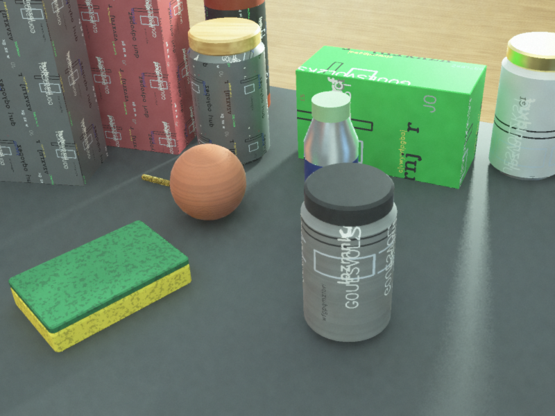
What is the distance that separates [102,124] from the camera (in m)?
0.724

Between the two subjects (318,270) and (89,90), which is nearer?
(318,270)

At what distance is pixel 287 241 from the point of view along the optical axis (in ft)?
1.894

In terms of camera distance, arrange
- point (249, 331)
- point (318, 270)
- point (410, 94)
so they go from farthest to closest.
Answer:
1. point (410, 94)
2. point (249, 331)
3. point (318, 270)

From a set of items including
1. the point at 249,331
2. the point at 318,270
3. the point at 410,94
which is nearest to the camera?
the point at 318,270

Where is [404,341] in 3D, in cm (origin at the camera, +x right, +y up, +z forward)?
(8.8, -9.2, 47.3)

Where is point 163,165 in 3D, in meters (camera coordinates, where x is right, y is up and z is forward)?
(-0.116, 0.043, 0.697)

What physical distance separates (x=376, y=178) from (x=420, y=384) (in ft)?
0.445

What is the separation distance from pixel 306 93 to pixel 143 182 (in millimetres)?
180

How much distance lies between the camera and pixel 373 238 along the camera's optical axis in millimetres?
423

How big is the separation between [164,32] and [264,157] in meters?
0.158

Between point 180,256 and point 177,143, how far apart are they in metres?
0.211

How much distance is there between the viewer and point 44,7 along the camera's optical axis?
22.65 inches

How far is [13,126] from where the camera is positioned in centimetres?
64.4

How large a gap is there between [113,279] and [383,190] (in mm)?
213

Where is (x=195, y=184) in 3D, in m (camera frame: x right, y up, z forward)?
(-0.068, 0.020, 0.567)

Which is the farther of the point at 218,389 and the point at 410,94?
the point at 410,94

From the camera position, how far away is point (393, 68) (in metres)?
0.637

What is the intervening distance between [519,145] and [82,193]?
41.1 cm

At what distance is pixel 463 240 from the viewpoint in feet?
1.861

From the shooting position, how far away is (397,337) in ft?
1.565

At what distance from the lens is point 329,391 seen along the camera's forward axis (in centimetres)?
43.9
